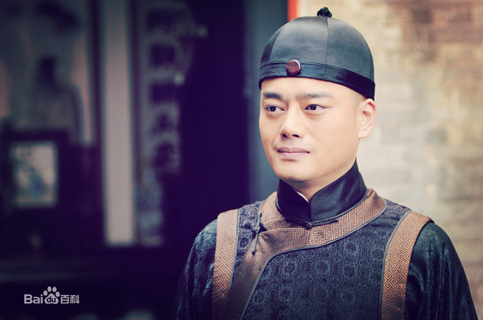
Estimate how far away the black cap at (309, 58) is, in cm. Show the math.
Opposite edges: (260, 62), (373, 62)
Real size ≈ 18.2 cm
Size in the image = 373 - 260 = 113 px
Focal length ≈ 1600 px
Depth = focal length · real size / size in the image = 1600 · 18.2 / 113 = 257.7 cm
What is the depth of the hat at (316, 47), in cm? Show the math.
Opposite edges: (259, 63), (373, 63)
Real size ≈ 18.2 cm
Size in the image = 373 - 259 = 114 px
Depth = focal length · real size / size in the image = 1600 · 18.2 / 114 = 255.4 cm
